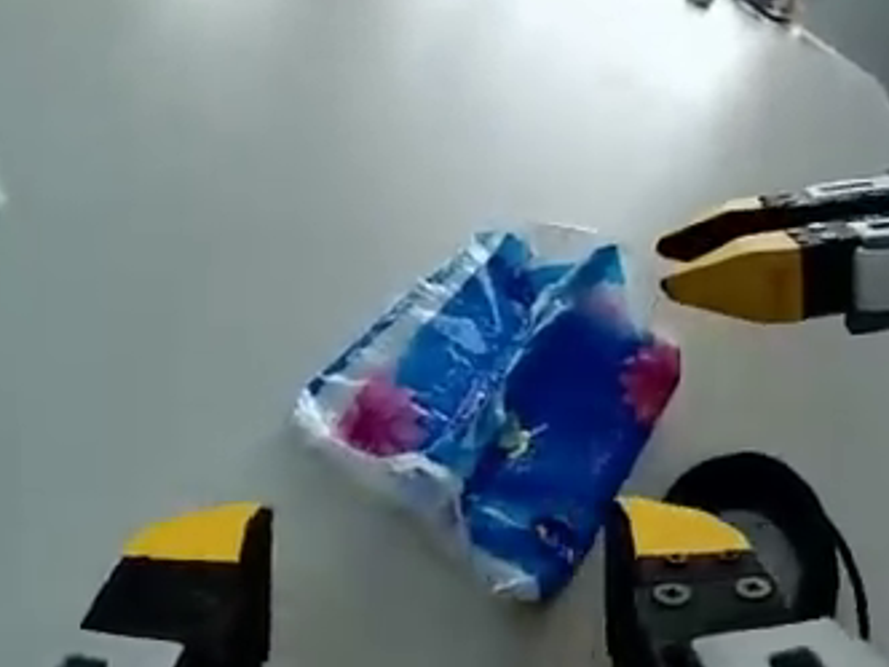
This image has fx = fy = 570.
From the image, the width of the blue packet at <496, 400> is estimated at 11 centimetres.
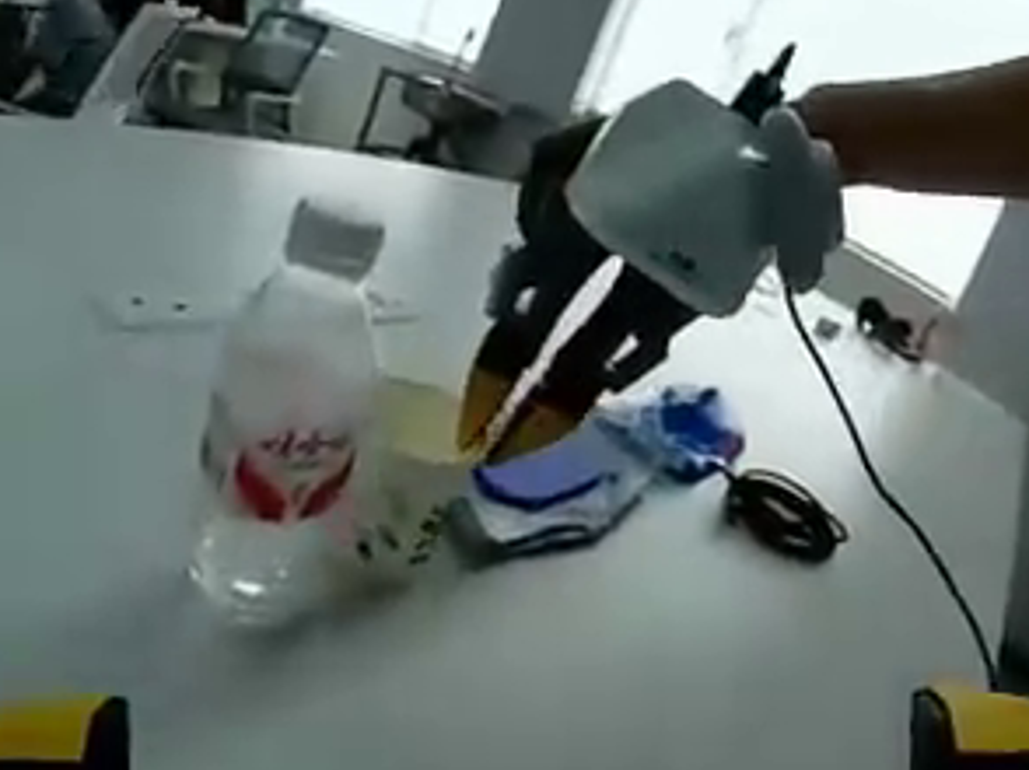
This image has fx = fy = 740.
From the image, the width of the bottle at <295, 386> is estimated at 6 centimetres.
